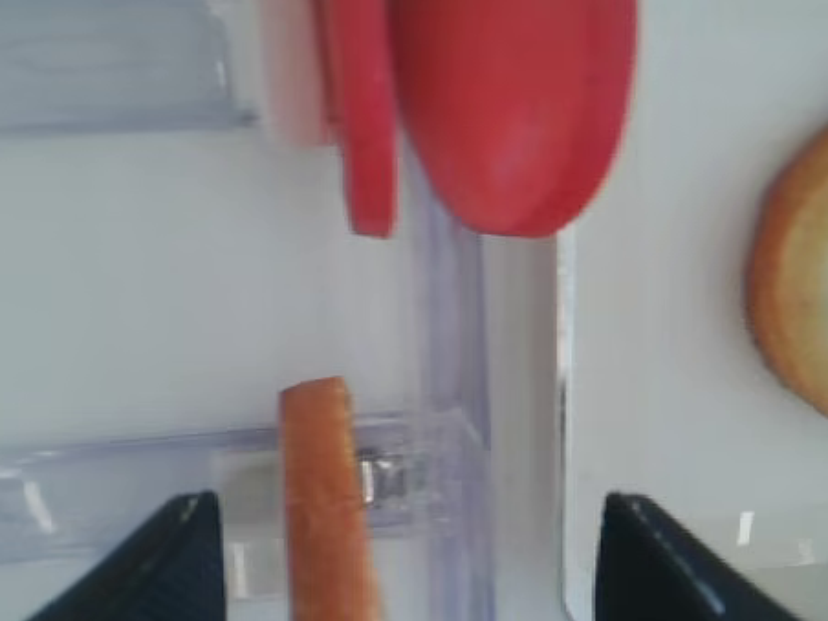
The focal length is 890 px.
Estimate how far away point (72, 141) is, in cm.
21.8
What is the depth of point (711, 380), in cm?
26.0
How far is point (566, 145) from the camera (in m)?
0.15
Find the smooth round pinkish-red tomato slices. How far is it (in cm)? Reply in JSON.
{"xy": [504, 72], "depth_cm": 15.9}
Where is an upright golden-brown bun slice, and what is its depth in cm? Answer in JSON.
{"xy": [339, 603], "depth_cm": 15.7}
